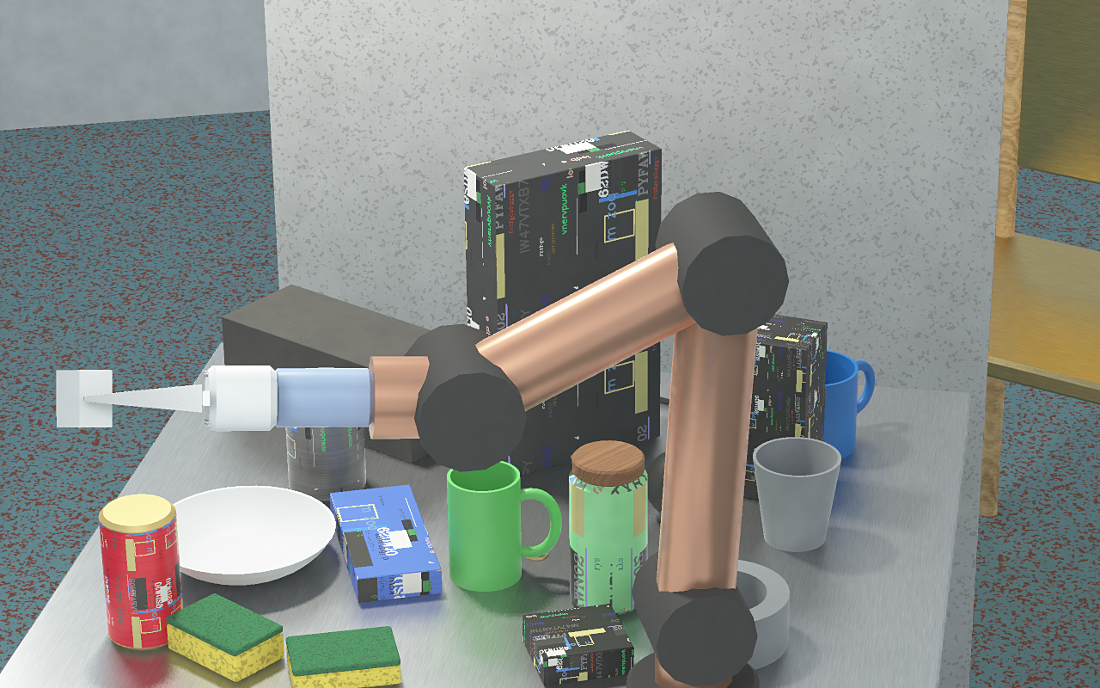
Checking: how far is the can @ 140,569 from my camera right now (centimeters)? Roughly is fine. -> 251
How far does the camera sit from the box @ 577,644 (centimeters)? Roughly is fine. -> 249
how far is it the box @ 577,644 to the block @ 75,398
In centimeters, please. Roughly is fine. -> 52
